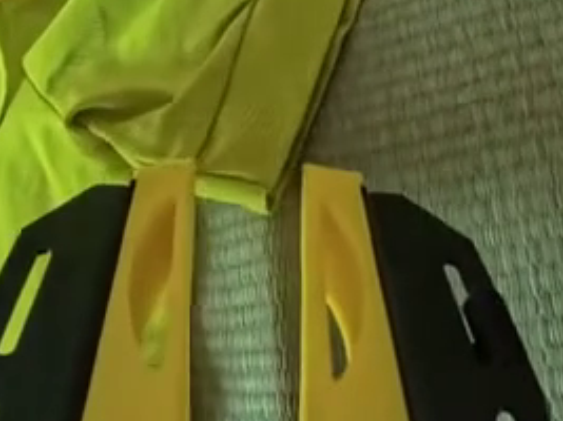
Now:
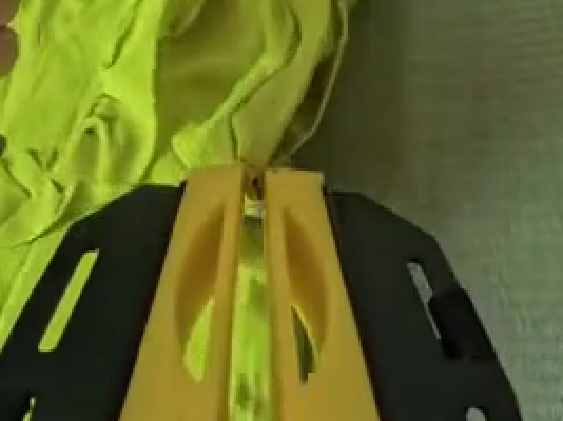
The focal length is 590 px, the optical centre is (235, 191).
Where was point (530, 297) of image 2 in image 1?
[419, 140]
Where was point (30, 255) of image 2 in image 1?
out of view
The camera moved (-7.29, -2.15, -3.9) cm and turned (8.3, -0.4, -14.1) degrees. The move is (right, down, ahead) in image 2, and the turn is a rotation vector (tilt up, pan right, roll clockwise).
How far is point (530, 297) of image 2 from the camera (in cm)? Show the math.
Same point in image 1: (419, 140)
Lens distortion: too large to triangulate
Depth ≈ 27.6 cm
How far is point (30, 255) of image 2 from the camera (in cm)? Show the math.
Same point in image 1: out of view, so can't triangulate
Depth ≈ 44.6 cm
